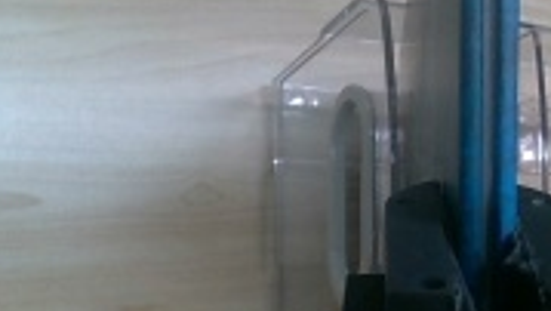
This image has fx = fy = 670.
<question>Distance of the point at (x=121, y=244) from the lens? Answer in centimeters. Use a full sentence.</question>
<answer>The distance from the camera to the point at (x=121, y=244) is 33.6cm.</answer>
<question>is the camera less than 49cm away from the point at (x=358, y=207)
Yes or no?</question>
<answer>yes</answer>
<question>What's the camera depth reading for the point at (x=226, y=272)? Answer in centimeters. Use a full sentence.</question>
<answer>In this image, the depth of the point at (x=226, y=272) is roughly 34.7cm.</answer>
<question>Relative to the point at (x=490, y=109), how far back does the point at (x=143, y=266) sit? Answer in centimeters. Use a full sentence.</question>
<answer>The distance from the camera to the point at (x=143, y=266) minus the distance to the point at (x=490, y=109) comes out to 24.3cm.</answer>
<question>What depth would a depth sensor at the camera report for the point at (x=164, y=294)? Answer in centimeters. Use a full sentence.</question>
<answer>Seen from the camera, the point at (x=164, y=294) lies at a depth of 33.7cm.</answer>
